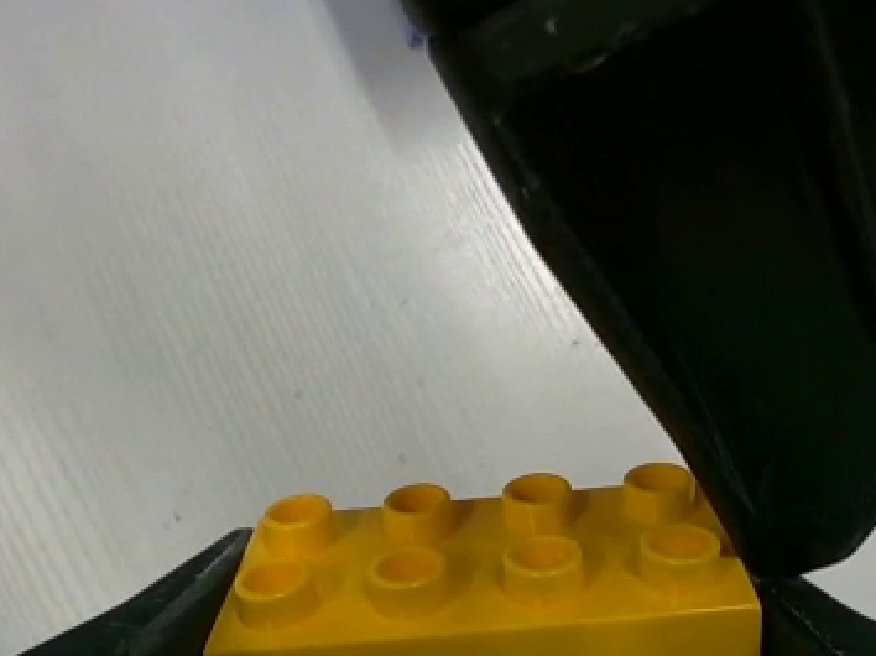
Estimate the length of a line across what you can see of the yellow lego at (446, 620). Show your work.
Actual size ≈ 6.2 cm
Opposite edges: (212, 639), (752, 596)
Size in the image = √((752 - 212)² + (639 - 596)²) = 542 px
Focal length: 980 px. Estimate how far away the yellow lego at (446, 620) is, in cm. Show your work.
Depth = focal length · actual size / size in the image = 980 · 6.2 / 542 = 11.2 cm
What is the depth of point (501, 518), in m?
0.129
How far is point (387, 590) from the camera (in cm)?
11.0
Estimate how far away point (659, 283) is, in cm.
8.9
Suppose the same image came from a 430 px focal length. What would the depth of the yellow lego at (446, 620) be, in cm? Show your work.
Depth = focal length · actual size / size in the image = 430 · 6.2 / 542 = 4.9 cm
